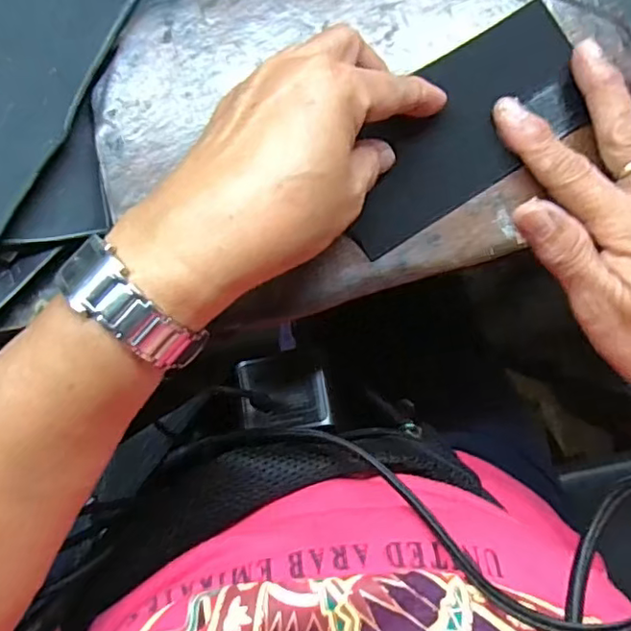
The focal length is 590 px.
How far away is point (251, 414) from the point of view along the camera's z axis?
1.074ft

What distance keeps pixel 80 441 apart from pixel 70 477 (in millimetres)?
16

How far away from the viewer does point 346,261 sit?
28.1 cm

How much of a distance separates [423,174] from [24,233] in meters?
0.193

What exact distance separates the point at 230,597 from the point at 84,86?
0.768ft

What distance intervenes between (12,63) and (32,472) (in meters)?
0.185

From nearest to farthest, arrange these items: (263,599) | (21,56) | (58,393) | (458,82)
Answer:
(58,393), (263,599), (21,56), (458,82)

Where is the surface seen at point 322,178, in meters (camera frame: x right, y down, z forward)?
(0.002, -0.048, 0.205)

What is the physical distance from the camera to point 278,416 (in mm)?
326

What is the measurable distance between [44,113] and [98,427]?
15.5cm

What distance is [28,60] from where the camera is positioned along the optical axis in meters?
0.260

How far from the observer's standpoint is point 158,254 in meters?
0.189

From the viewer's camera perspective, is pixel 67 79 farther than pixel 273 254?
Yes

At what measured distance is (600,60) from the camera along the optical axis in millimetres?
283

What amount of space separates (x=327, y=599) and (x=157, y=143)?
210mm

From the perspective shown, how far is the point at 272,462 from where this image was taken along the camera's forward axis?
0.292m

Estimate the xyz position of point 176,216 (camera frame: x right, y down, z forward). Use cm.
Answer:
(-4.6, -3.3, 19.1)

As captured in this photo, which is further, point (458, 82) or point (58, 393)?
point (458, 82)

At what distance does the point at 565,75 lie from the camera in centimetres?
30.0

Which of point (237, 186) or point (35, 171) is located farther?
point (35, 171)

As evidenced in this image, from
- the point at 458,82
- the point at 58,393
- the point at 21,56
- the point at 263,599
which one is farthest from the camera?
the point at 458,82

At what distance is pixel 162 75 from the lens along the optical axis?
28.0 cm

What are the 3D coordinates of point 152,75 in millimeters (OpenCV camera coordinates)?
(-80, -117, 278)
